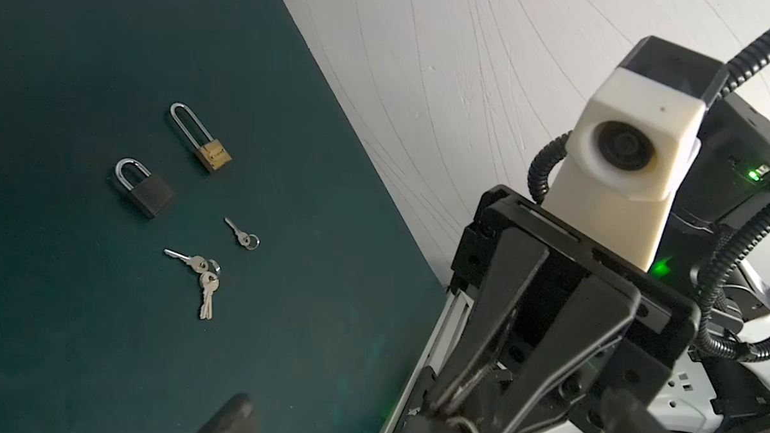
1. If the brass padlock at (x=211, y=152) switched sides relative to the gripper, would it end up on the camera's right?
yes
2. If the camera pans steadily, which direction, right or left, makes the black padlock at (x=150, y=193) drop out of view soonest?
right
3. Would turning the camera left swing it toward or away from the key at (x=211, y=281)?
toward
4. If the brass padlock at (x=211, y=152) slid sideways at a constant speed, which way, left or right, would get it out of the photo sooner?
left
